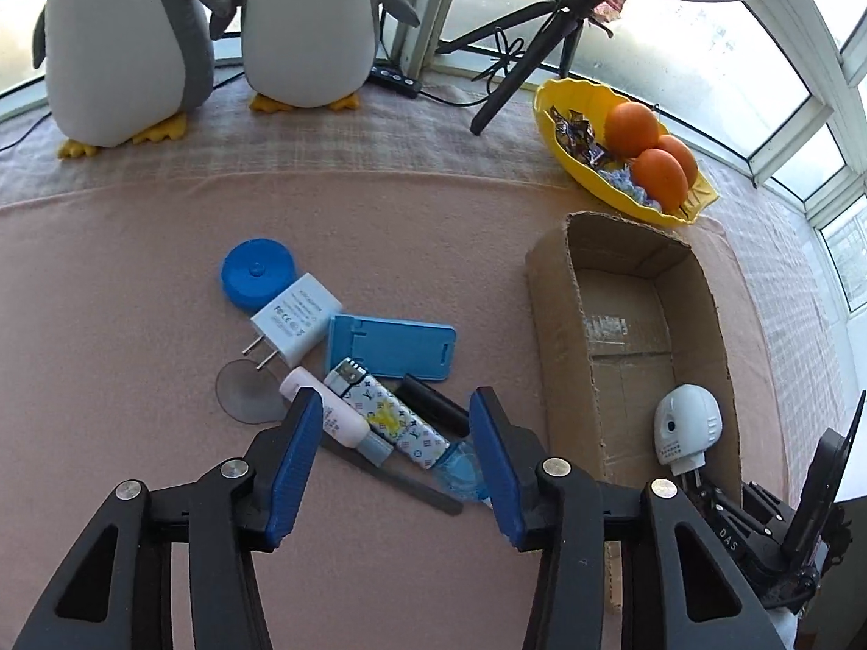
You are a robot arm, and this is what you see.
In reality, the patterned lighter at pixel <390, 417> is 2.3 centimetres wide.
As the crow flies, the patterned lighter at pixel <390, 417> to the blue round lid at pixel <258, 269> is 12.2 centimetres.
